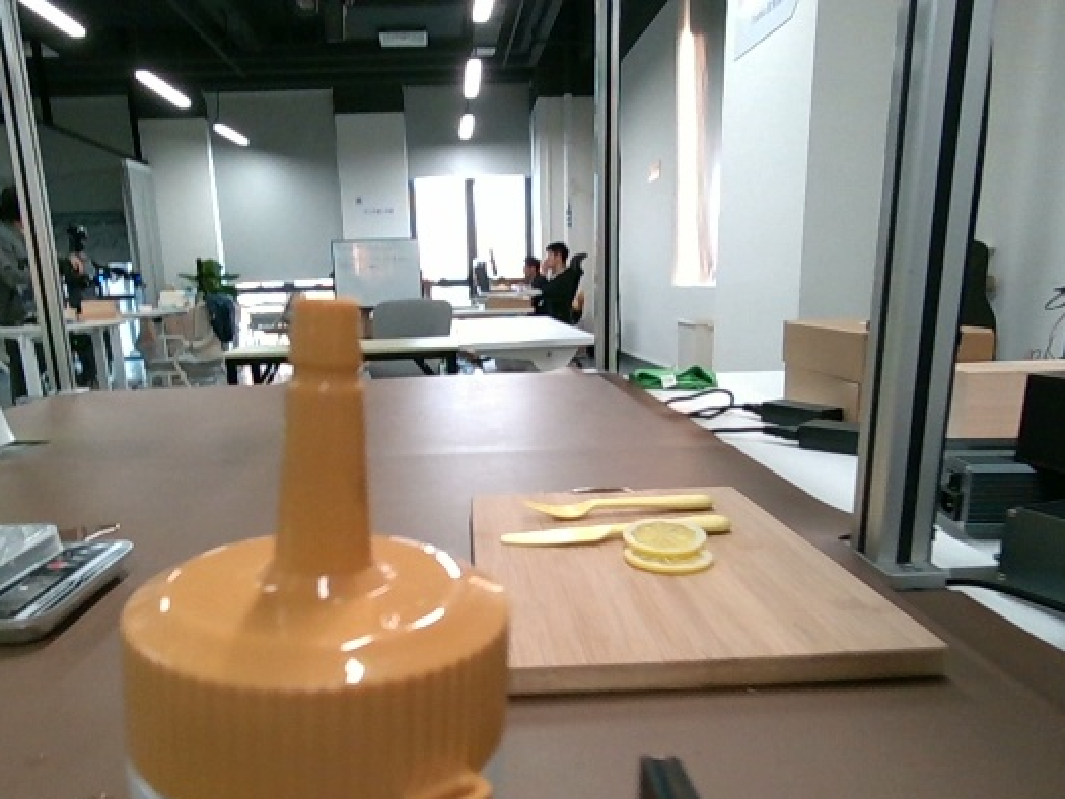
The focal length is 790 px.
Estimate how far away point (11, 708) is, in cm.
39.9
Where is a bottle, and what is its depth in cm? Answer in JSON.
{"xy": [313, 670], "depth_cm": 8.9}
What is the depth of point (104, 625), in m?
0.498
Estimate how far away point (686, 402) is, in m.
1.303
